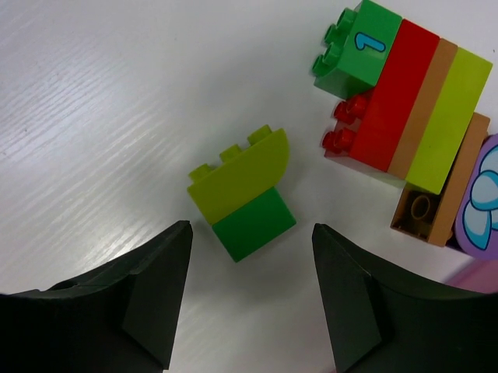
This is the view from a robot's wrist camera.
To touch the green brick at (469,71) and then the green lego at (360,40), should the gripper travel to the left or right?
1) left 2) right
1)

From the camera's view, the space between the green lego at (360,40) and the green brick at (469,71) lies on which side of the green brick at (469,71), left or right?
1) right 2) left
2)

